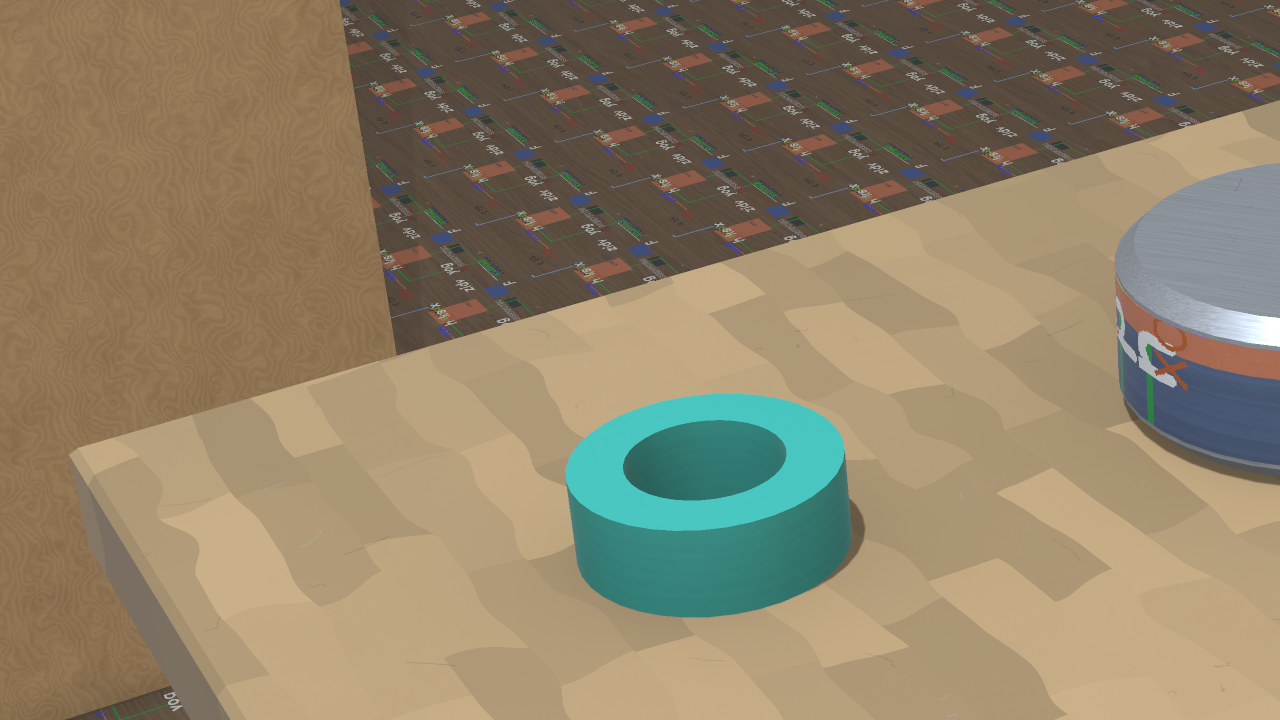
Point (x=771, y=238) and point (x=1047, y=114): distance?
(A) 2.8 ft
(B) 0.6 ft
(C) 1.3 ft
(C)
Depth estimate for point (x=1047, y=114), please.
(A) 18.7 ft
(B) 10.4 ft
(B)
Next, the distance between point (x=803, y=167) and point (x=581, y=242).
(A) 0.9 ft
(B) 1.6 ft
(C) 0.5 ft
(A)
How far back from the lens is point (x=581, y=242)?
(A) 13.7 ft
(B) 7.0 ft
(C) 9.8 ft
(C)
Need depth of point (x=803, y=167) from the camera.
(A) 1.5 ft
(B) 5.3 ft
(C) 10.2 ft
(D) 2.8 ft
(C)
